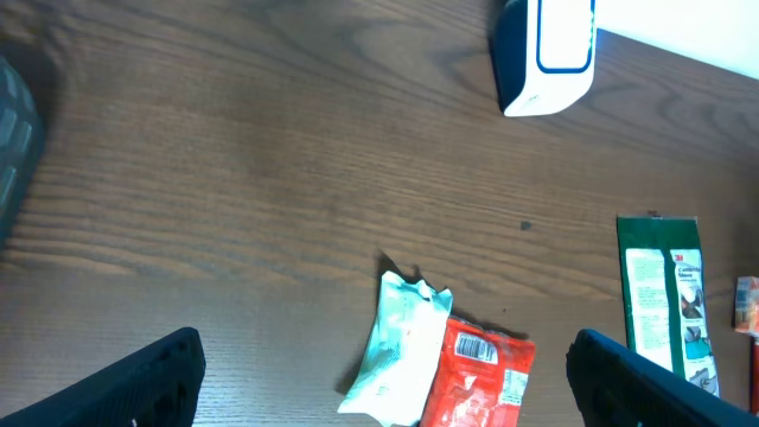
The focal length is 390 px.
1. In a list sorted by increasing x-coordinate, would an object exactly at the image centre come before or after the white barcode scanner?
Before.
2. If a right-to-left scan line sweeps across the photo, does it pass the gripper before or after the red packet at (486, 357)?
After.
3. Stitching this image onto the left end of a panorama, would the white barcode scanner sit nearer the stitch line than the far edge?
Yes.
